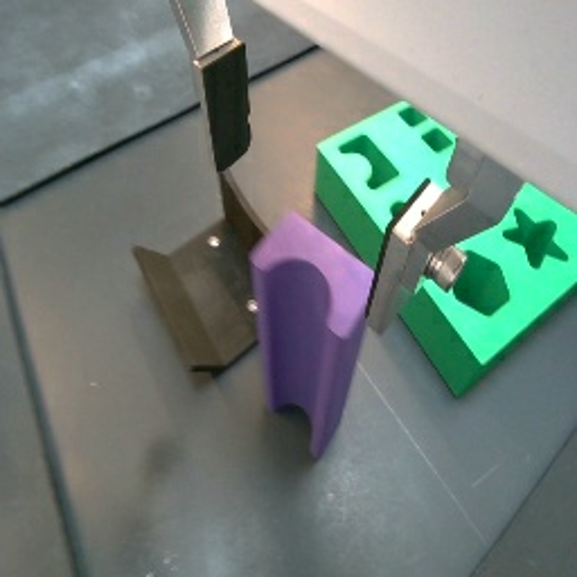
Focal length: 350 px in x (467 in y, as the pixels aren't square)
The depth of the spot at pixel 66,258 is 0.378 meters.
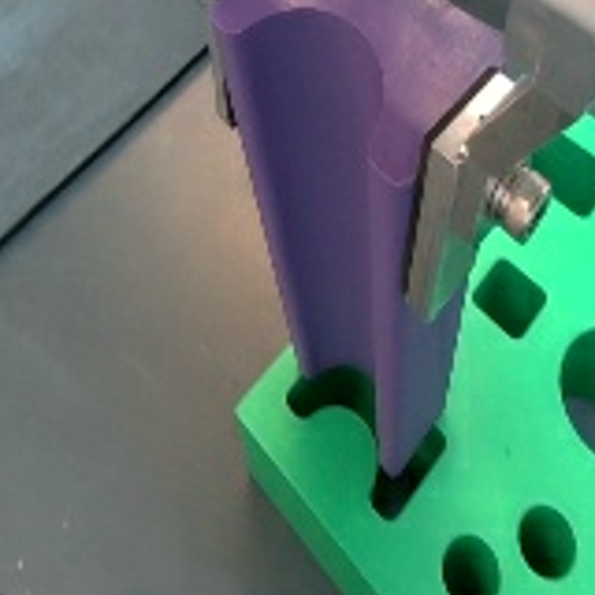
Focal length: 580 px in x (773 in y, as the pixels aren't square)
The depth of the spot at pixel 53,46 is 0.383 meters.
